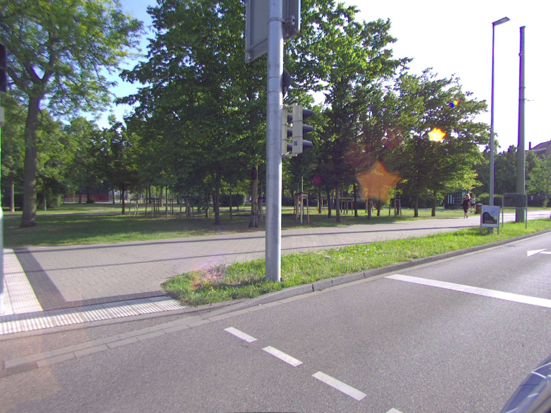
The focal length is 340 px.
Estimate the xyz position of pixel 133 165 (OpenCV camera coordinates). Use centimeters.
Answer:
(-1068, -296, 2544)

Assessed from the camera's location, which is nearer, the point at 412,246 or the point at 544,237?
the point at 412,246

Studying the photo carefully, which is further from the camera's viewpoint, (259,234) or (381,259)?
(259,234)

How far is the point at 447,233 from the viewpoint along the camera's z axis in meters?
13.0

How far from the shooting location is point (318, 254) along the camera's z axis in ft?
27.5

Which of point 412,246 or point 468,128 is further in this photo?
point 468,128

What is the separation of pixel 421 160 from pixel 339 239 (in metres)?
16.5

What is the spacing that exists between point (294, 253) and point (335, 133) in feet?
36.9

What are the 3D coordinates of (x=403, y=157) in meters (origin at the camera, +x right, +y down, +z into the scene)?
(8.18, -3.01, 22.14)

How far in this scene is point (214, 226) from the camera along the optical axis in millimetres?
14951

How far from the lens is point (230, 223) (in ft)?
57.7

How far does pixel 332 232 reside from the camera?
12726 mm

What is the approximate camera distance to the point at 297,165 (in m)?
16.7

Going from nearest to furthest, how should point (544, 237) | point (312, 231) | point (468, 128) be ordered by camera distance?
point (312, 231) < point (544, 237) < point (468, 128)

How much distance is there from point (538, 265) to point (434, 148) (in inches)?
685

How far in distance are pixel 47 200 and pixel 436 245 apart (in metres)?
41.4

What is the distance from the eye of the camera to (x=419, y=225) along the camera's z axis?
643 inches

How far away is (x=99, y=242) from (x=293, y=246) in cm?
546

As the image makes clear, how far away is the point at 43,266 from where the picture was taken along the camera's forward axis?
654 centimetres

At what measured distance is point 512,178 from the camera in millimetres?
71737

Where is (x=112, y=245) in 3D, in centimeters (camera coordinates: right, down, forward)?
(-431, 98, 893)

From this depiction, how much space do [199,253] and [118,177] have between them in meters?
20.0

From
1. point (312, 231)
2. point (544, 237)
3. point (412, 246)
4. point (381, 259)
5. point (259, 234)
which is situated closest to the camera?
point (381, 259)
